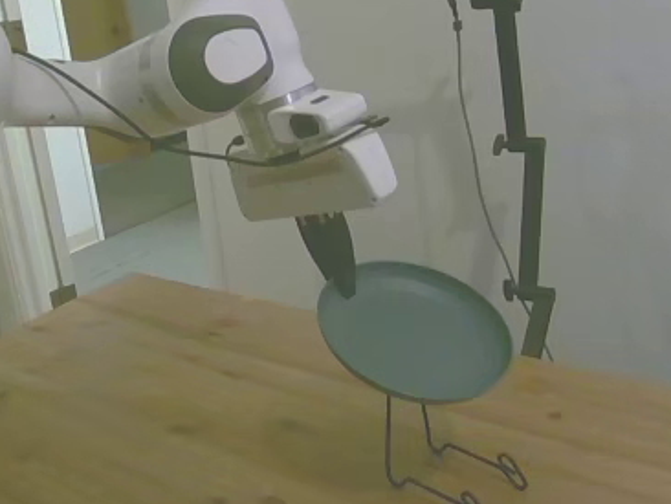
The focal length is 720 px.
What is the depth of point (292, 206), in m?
0.744
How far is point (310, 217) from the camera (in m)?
0.743
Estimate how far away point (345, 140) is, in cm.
65.3
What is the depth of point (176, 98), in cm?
62.0
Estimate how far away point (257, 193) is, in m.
0.776
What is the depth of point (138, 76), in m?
0.646
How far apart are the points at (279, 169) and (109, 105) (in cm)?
18.4
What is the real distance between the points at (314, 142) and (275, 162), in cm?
5.7
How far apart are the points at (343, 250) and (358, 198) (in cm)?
8.5
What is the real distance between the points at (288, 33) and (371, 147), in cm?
13.5
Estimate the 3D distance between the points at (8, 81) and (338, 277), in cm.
39.3
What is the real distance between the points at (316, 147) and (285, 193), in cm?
8.6
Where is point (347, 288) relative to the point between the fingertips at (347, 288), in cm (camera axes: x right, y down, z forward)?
-0.2, -0.2, -1.3
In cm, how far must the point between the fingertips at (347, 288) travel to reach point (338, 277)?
2.2
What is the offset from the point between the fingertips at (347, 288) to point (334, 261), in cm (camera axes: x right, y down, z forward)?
-1.6, -3.1, -2.0
